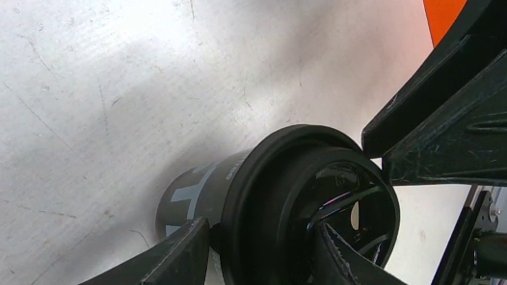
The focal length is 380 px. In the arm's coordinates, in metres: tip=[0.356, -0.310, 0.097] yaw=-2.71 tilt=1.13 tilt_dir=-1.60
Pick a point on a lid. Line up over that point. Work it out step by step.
Lid: pixel (283, 211)
Spot straight below the gripper: (258, 229)
Gap right in the picture ≈ -0.005 m, after correcting for the viewing angle (in raw pixels, the point is right of the landing spot)
Gap up in the picture ≈ 0.008 m
Picture right, in the arm's axes = (cos(yaw), sin(yaw)) = (cos(-2.71), sin(-2.71)) = (-0.908, -0.418)
Picture up, in the arm's axes = (-sin(yaw), cos(yaw)) = (0.418, -0.908)
Move = gap right * picture right + gap up * picture up = -0.005 * (-0.908, -0.418) + 0.008 * (0.418, -0.908) = (0.008, -0.005) m
Goal = tip + move = (0.356, -0.310) + (0.008, -0.005) = (0.364, -0.315) m
Distance to move = sqrt(0.008^2 + (-0.005)^2) = 0.009 m
Already lined up (within 0.02 m)? 0.009 < 0.02, so yes
